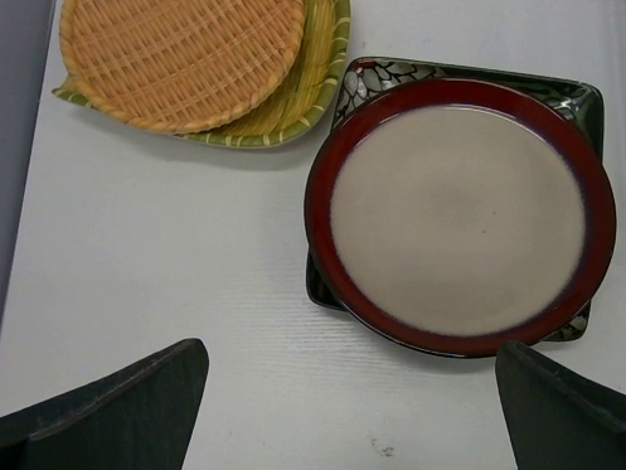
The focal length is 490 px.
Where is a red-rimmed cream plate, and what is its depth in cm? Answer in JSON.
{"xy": [459, 204], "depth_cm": 33.8}
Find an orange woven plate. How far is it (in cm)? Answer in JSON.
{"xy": [170, 58], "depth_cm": 36.1}
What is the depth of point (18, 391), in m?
0.352
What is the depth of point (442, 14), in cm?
39.4
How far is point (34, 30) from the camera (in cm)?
42.3
